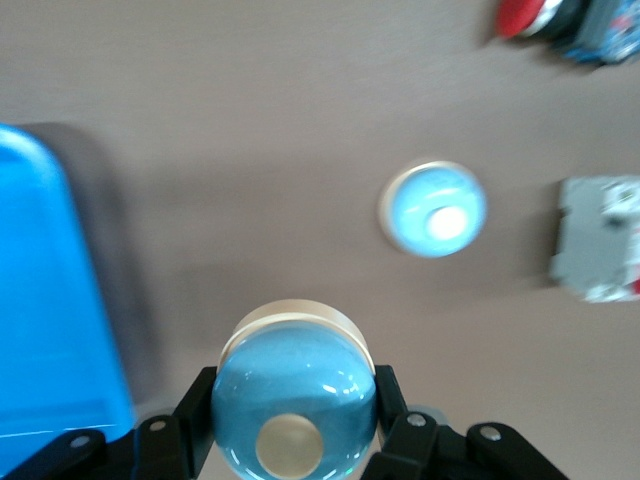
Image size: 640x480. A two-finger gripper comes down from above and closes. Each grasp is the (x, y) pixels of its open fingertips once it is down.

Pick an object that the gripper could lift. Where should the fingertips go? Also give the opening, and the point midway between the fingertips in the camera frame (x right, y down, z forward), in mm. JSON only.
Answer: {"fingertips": [[390, 255], [466, 157]], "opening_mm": 81, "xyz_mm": [70, -22, 257]}

